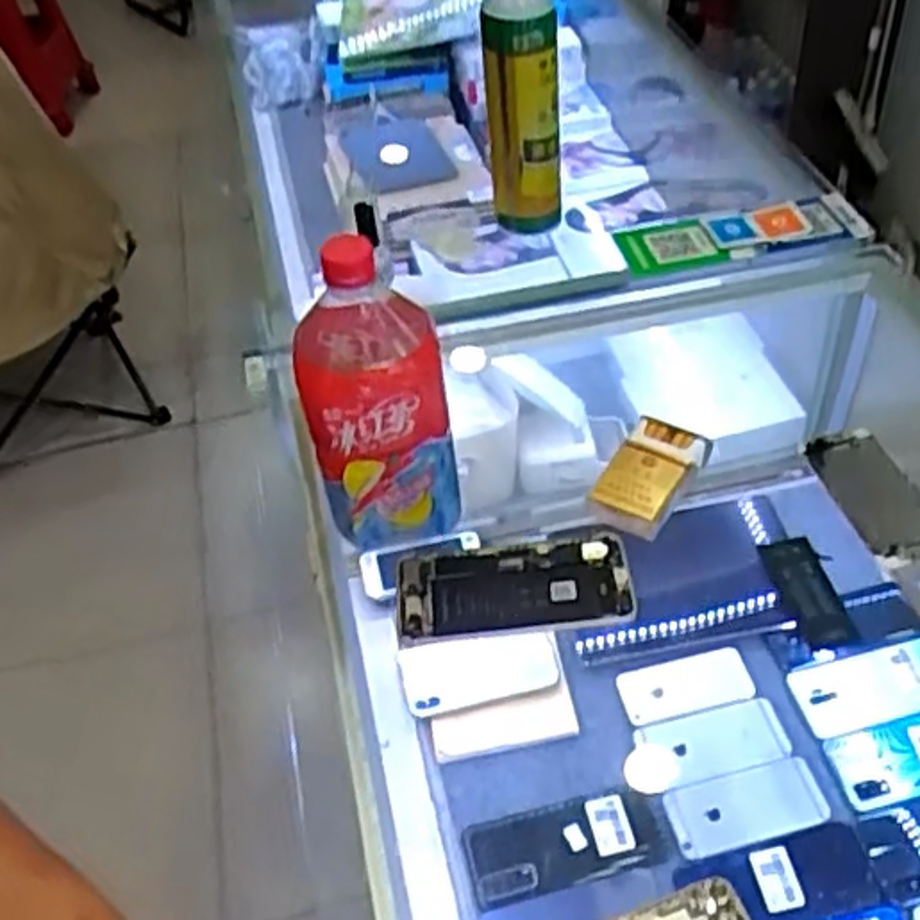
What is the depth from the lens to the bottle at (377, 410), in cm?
65.6
